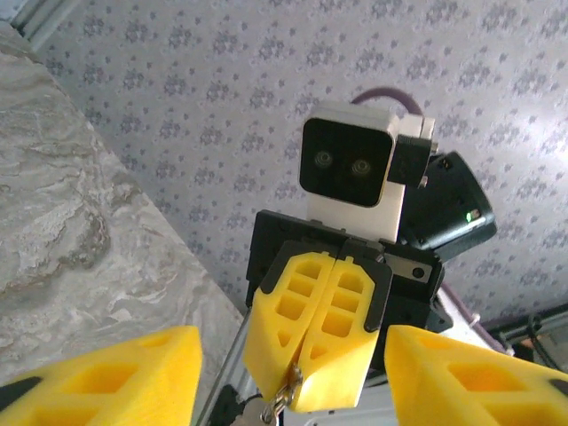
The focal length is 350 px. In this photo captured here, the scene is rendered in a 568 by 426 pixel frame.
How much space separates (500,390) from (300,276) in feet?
0.296

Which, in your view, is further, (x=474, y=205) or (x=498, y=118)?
(x=498, y=118)

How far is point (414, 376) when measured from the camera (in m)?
0.073

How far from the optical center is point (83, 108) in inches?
28.36

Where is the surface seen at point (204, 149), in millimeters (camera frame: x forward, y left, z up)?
(708, 170, 130)

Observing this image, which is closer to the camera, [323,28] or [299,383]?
[299,383]

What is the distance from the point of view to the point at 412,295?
0.185 m

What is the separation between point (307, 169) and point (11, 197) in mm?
482

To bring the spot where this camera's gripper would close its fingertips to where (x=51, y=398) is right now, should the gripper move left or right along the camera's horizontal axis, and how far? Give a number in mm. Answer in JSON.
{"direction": "left", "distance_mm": 41}

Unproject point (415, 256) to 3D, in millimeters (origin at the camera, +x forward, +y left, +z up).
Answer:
(183, -67, -22)

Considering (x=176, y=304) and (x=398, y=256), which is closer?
(x=398, y=256)

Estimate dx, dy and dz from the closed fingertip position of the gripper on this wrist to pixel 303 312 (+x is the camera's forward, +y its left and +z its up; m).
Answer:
(0.040, -0.005, -0.003)

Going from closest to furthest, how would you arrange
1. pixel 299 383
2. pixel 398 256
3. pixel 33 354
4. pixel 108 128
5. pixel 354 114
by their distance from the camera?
pixel 299 383, pixel 354 114, pixel 398 256, pixel 33 354, pixel 108 128

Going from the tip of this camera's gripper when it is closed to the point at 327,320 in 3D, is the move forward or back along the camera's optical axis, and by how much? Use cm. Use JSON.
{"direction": "forward", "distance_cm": 4.3}

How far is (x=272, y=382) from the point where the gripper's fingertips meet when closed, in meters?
0.037

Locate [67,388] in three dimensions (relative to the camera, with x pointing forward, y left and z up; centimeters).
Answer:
(6.1, 3.9, -3.1)

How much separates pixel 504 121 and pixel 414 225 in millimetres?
487

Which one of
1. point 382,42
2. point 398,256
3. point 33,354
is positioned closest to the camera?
point 398,256

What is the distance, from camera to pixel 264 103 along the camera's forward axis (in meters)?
0.655

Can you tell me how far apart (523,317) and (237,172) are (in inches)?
26.20

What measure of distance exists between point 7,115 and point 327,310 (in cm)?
61.4

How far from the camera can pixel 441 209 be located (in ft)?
0.749

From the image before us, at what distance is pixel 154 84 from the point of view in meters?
0.678

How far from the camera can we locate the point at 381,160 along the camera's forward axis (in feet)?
0.518

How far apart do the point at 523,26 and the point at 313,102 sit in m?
0.348

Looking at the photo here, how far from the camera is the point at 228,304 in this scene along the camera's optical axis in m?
0.747

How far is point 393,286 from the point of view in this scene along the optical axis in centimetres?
18.7
